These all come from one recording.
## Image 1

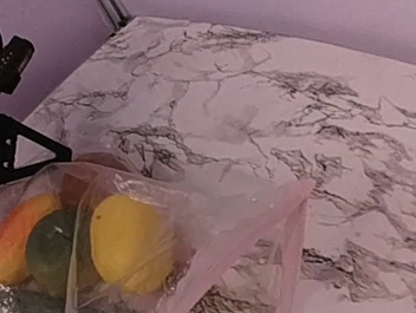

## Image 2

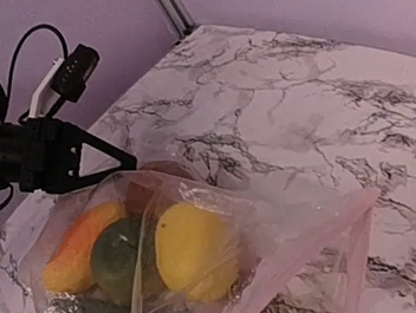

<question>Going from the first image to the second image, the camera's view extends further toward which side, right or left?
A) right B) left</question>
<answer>B</answer>
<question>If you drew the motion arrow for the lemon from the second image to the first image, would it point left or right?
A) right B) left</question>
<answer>B</answer>
